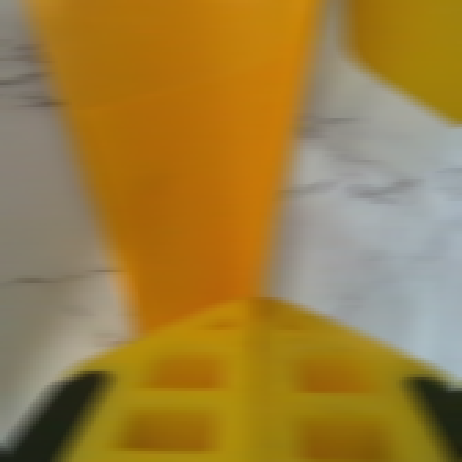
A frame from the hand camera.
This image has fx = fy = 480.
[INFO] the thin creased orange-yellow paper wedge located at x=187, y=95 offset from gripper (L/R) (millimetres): 14 left
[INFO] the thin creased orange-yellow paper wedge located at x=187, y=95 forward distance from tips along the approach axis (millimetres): 20
